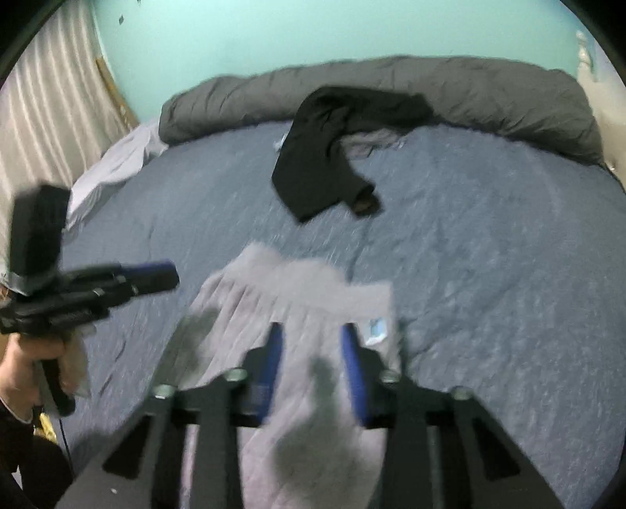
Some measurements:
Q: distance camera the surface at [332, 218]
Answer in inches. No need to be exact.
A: 15in
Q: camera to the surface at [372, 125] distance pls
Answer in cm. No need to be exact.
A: 50cm
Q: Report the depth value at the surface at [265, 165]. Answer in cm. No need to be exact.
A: 53cm
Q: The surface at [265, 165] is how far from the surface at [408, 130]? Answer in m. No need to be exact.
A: 0.40m
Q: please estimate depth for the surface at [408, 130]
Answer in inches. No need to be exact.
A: 21in
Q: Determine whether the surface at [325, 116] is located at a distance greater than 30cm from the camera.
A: Yes
